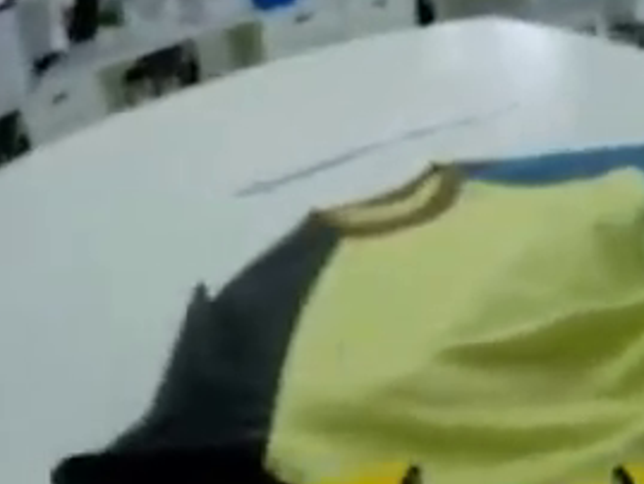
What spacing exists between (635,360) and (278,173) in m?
0.38

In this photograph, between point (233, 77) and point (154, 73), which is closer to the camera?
point (233, 77)

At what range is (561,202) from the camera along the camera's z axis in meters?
0.34

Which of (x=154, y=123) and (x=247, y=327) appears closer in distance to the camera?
(x=247, y=327)

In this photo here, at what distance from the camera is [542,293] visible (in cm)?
22.3

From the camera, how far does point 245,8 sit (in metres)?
2.28

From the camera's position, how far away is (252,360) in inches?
11.08

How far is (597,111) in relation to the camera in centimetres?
50.9

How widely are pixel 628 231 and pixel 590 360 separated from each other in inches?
3.22

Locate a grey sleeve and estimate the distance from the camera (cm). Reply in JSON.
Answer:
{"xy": [207, 410], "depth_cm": 23.6}

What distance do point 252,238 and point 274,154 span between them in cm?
17.2

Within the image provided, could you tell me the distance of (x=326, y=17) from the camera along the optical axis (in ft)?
7.38

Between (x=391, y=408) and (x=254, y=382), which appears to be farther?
(x=254, y=382)

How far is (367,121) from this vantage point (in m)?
0.59

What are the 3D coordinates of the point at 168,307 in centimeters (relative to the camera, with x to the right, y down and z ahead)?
(-11.4, 4.5, 35.6)

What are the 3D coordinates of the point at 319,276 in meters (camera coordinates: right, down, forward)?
(-0.002, 0.022, 0.338)

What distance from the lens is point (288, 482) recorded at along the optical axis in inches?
8.16

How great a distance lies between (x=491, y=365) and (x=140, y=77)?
4.84 meters
